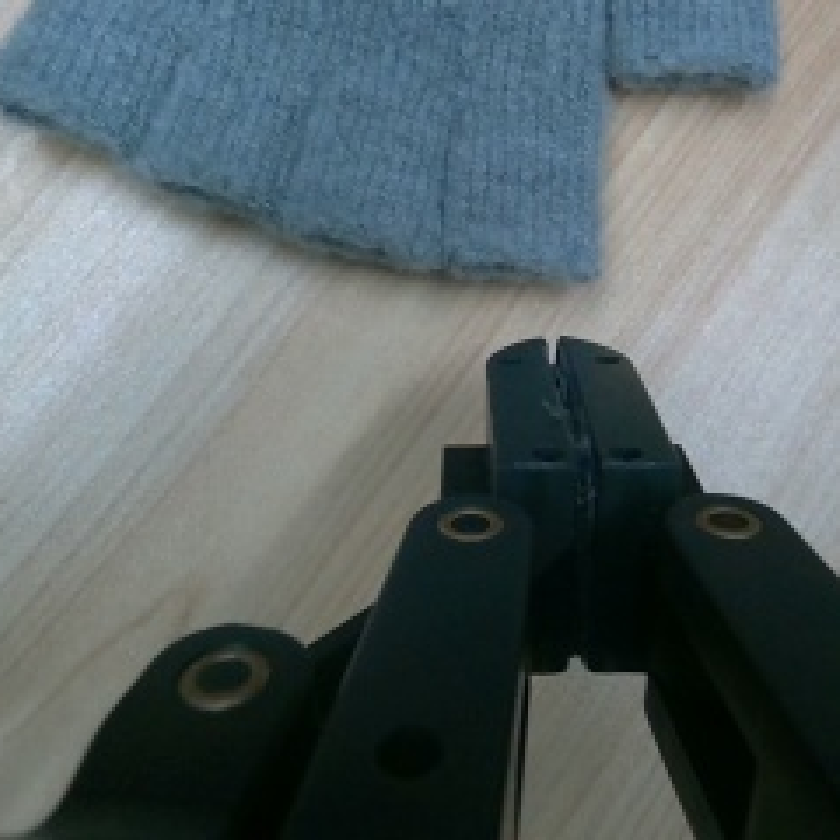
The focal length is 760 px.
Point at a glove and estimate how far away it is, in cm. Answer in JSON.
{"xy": [383, 124], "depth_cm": 12.2}
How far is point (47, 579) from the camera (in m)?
0.111
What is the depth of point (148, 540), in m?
0.113
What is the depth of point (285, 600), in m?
0.114
